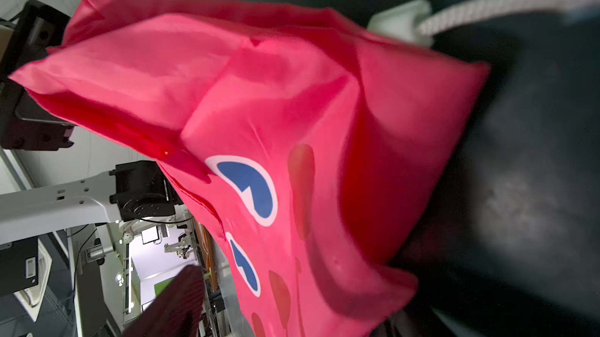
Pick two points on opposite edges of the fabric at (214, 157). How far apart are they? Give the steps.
True size ≈ 15.3 cm
Edges: (28, 90), (411, 228)
Apparent size = √((411 - 28)² + (228 - 90)²) = 407 px
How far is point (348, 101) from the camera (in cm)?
6.4
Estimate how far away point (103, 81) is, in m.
0.096
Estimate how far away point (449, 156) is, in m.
0.064
